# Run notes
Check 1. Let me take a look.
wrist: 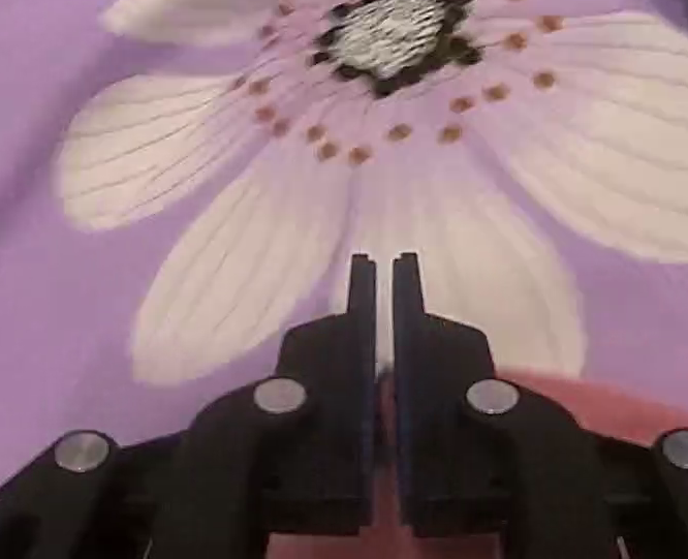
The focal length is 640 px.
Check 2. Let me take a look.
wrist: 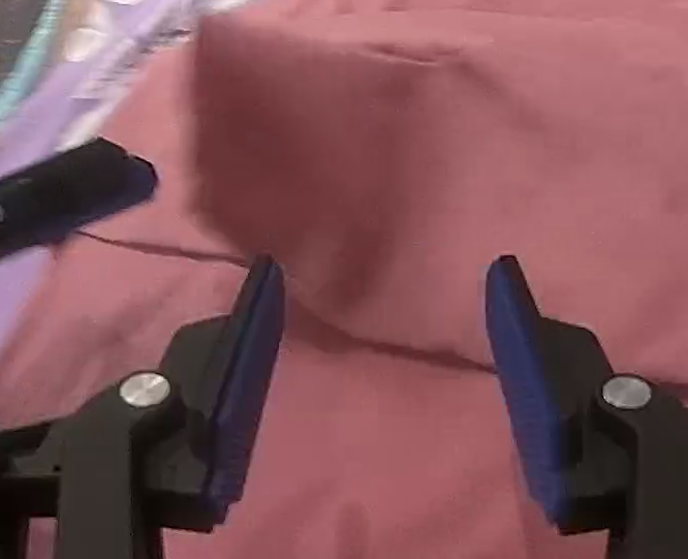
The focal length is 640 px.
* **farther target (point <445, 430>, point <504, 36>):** Point <504, 36>.
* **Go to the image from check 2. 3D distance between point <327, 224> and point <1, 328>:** 10.2 in.
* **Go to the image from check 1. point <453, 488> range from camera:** 3.1 in.
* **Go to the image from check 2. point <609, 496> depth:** 2.9 in.
